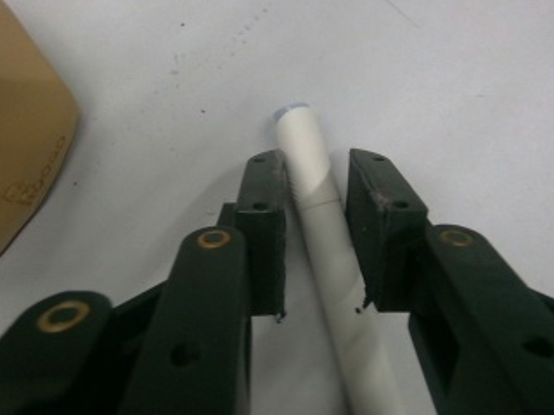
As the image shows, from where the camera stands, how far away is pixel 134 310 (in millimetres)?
65

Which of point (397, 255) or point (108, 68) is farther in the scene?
point (108, 68)

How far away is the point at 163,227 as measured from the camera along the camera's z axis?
0.360 ft

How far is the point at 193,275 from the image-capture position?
6.4 centimetres

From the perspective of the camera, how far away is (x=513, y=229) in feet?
0.349

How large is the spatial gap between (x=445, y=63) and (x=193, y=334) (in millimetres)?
106

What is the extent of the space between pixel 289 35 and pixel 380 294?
8.1 centimetres

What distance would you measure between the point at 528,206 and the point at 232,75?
3.78 inches

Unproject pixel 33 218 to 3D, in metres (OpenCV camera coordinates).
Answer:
(-0.070, 0.003, 0.111)

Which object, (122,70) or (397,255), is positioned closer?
(397,255)

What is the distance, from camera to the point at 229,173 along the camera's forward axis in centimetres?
11.0

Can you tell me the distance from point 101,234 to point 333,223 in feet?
0.218

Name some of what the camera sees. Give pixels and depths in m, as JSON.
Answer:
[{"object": "white tube", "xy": [322, 236], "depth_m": 0.093}]

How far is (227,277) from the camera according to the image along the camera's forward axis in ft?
0.206

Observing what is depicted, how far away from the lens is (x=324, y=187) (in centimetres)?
9.4

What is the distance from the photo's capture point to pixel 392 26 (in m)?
0.113

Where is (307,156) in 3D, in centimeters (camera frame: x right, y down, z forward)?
(0.8, -1.3, 9.3)
